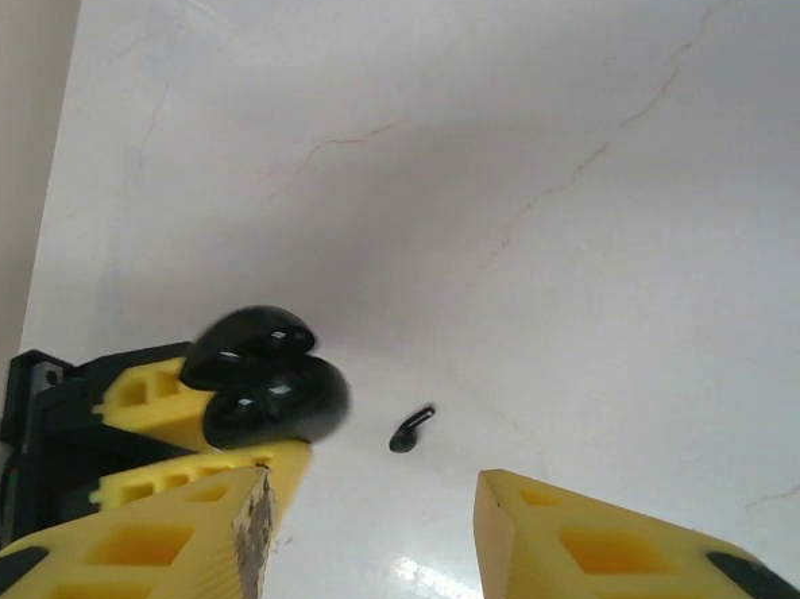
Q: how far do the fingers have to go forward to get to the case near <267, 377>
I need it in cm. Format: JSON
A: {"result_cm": 6}
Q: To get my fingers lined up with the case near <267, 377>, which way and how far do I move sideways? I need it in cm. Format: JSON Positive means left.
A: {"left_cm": 3}
